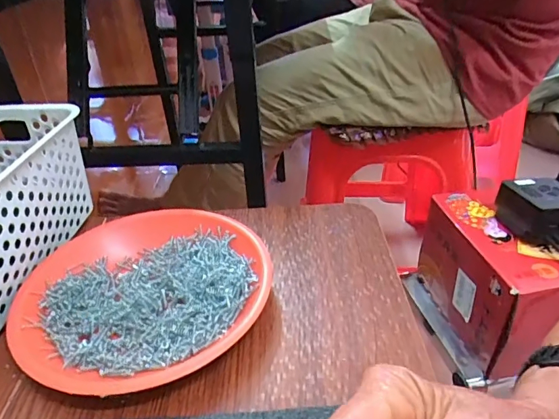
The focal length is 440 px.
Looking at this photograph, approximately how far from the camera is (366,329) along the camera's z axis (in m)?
0.347

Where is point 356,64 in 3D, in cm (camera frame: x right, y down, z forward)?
(12.4, -23.3, 71.0)

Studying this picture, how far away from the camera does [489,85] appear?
2.299 feet

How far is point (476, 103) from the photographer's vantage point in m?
0.728

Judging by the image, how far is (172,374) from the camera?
11.06 inches

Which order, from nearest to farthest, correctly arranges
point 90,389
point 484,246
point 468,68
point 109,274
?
point 90,389 < point 109,274 < point 484,246 < point 468,68

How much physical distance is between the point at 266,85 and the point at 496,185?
84.1cm

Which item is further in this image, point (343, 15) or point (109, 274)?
point (343, 15)

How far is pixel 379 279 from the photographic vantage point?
38.2cm

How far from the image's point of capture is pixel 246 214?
0.468 metres

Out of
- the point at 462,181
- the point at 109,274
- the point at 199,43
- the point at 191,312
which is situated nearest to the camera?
the point at 191,312

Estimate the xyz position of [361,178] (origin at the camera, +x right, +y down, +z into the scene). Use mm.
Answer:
(221, -84, 1186)

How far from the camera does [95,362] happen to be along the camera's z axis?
306 millimetres

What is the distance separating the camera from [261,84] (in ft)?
2.489

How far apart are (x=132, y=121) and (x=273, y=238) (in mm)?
1375

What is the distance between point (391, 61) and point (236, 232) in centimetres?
44.9

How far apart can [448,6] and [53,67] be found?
68.3 centimetres

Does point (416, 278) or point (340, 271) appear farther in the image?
point (416, 278)

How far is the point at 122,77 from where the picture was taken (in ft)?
5.069

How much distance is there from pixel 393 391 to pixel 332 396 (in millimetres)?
146

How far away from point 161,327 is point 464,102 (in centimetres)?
61.7

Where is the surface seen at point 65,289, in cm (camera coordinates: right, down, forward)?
(-17.1, 6.4, 35.5)

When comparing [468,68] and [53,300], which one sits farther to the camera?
[468,68]
